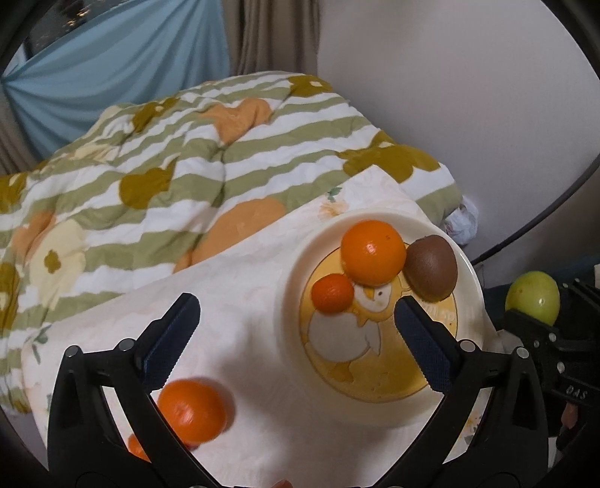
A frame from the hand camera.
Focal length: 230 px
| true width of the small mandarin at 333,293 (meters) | 0.04 |
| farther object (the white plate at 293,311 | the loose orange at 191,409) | white plate |
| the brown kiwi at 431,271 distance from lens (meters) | 0.18 |
